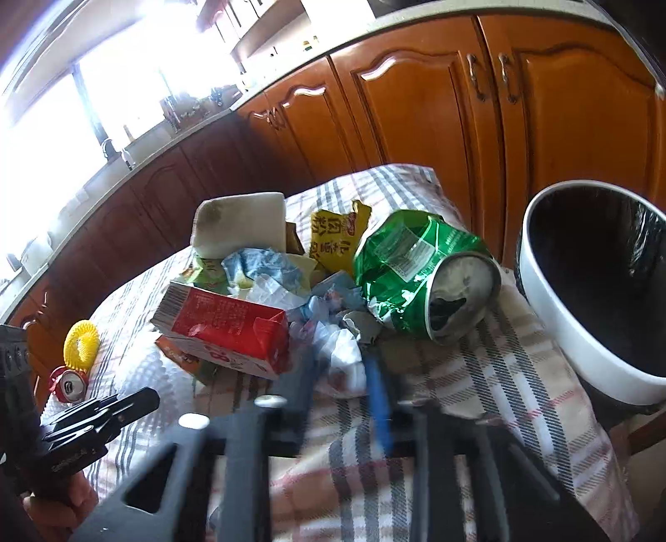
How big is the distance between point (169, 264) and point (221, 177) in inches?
43.83

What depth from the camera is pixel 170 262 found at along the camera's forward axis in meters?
0.396

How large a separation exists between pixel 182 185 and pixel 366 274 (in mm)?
1435

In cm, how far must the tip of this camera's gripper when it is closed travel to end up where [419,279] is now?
6.1

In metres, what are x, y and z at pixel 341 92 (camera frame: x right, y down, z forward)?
(0.009, -0.592, 0.622)

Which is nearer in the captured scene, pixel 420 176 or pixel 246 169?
pixel 420 176

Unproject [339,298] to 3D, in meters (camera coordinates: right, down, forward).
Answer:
(0.001, 0.007, 0.142)

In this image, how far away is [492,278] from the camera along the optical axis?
0.118m

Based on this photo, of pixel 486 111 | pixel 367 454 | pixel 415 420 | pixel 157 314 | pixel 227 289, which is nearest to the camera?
pixel 415 420

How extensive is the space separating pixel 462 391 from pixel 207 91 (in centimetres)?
203.9

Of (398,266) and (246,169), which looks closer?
(398,266)

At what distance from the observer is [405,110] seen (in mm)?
539

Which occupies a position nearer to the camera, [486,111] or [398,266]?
[398,266]

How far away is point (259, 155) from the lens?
128.1cm

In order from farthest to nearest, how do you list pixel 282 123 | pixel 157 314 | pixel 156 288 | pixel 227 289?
pixel 282 123
pixel 156 288
pixel 227 289
pixel 157 314

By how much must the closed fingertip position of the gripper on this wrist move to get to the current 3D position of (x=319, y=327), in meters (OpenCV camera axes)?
(-0.011, -0.016, -0.001)

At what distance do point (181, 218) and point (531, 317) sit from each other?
5.061 ft

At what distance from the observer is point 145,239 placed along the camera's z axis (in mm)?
1118

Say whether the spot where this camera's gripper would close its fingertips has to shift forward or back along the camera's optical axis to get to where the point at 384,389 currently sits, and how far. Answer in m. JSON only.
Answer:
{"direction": "back", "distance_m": 0.045}

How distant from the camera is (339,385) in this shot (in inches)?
4.39

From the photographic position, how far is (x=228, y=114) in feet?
3.696

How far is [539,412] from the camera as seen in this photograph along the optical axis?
8.0 centimetres

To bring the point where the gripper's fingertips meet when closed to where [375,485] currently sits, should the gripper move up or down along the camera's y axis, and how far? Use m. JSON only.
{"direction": "down", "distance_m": 0.056}

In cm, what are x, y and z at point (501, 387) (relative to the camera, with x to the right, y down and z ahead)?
(8.0, 5.0, 10.1)

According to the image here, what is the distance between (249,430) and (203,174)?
150.7 centimetres

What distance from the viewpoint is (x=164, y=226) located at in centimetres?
116.9

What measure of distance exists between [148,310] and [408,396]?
1.255 feet
